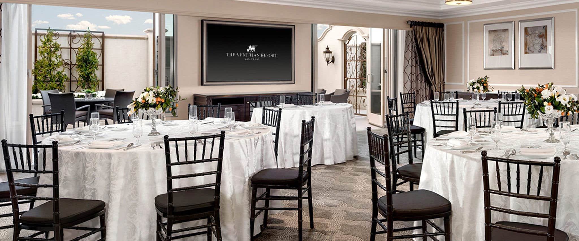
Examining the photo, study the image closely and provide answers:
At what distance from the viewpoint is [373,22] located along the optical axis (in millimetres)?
9227

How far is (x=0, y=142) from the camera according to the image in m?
6.41

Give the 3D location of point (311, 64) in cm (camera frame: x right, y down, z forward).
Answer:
(46, -115, 970)

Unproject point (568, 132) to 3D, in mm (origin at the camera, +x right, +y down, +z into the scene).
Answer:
(2006, 85, 3385)

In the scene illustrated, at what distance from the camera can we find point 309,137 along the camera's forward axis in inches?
151

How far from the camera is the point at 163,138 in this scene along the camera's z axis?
3.09 meters

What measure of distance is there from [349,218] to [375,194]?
102 cm

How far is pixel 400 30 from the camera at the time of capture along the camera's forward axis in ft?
32.3

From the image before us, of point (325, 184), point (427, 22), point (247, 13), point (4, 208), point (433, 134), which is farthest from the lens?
point (427, 22)

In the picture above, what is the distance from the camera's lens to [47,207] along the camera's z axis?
2902 millimetres

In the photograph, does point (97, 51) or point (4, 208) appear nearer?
point (4, 208)

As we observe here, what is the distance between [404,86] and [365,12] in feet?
6.45

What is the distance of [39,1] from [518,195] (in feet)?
20.8

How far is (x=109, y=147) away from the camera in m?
3.24

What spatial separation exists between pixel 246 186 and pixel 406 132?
156cm

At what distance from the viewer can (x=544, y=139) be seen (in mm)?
3600

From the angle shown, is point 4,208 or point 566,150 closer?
point 566,150

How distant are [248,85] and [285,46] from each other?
3.57ft

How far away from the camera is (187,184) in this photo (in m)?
3.36

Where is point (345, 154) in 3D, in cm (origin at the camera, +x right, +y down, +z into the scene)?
(78, 47, 653)

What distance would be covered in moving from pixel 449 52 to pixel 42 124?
8.17m

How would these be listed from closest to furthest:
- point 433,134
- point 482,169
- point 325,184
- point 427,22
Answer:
point 482,169
point 325,184
point 433,134
point 427,22

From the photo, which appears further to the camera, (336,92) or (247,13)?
(336,92)
